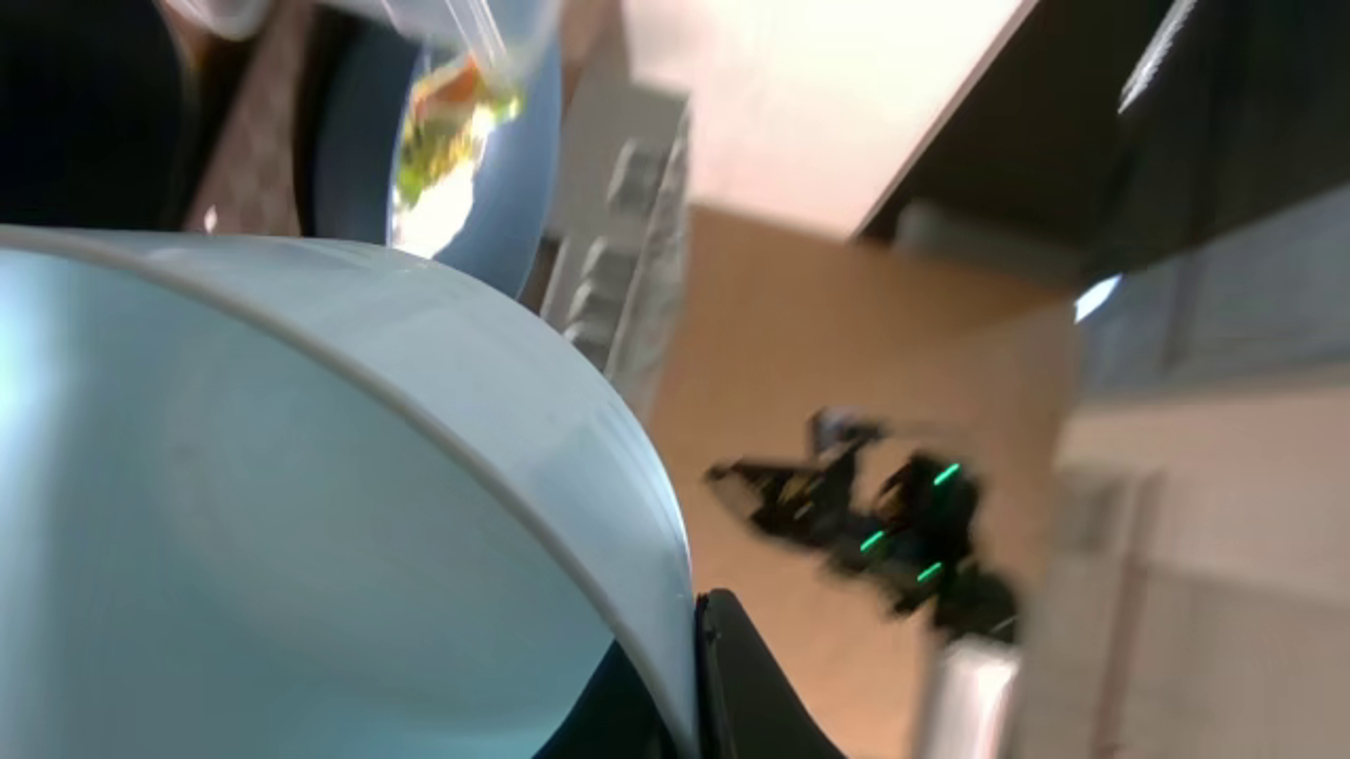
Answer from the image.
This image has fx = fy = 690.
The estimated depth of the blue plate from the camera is 25.1 cm.
